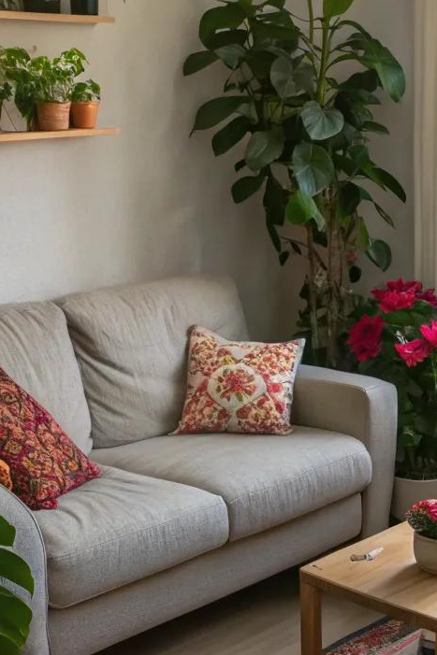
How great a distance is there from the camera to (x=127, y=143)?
13.3 ft

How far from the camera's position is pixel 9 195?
146 inches

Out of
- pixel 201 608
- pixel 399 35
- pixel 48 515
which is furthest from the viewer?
pixel 399 35

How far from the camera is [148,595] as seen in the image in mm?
3052

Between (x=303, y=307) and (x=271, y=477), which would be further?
(x=303, y=307)

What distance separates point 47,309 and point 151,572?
1.00m

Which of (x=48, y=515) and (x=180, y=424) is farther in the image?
(x=180, y=424)

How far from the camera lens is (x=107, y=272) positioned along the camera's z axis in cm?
405

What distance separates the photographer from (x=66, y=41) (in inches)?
150

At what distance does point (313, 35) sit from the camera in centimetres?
434

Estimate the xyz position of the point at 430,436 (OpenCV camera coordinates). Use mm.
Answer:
(707, 365, 3841)

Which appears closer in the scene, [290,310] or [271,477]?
[271,477]

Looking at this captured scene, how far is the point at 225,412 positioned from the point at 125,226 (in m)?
0.81

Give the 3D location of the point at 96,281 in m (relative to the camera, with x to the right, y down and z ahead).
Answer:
(-0.42, -0.16, 4.01)

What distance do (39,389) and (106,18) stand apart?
119 centimetres

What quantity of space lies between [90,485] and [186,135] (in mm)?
1518

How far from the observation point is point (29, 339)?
3.51 metres

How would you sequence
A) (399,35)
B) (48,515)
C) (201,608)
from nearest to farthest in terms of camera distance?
(48,515), (201,608), (399,35)

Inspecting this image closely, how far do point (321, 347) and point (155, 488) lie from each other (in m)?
1.27

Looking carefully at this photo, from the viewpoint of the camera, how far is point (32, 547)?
2719 millimetres

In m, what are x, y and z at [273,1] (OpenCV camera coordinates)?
(0.19, -1.13, 4.04)

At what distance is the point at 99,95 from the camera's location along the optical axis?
3.88 m

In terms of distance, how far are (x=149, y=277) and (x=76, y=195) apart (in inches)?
17.7
